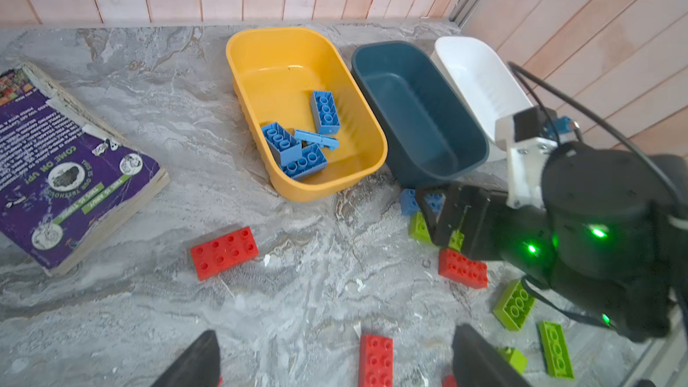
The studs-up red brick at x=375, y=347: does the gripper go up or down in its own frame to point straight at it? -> down
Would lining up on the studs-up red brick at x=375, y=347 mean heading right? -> yep
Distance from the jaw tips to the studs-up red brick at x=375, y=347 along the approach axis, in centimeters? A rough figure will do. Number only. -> 15
